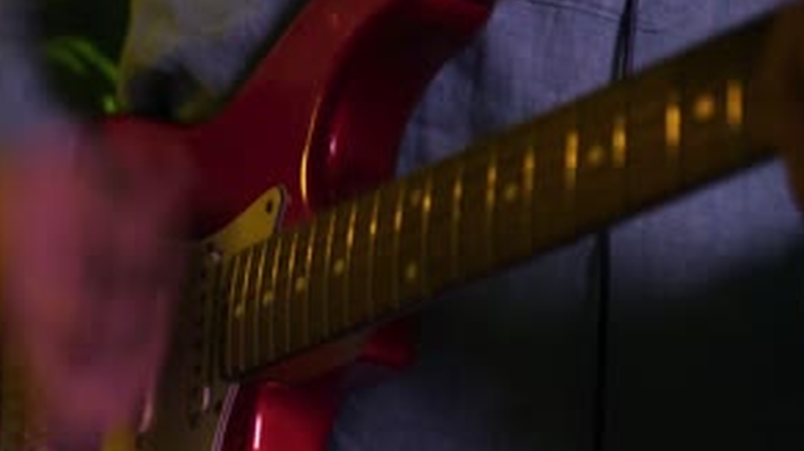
the fret wire seen at [273, 298] z distance from camera ... 1.4 metres
viewer distance to the guitar neck ... 1.2 metres
true distance the fret wire seen at [273, 298] to the guitar neck seen at [494, 204] ... 0.2 metres
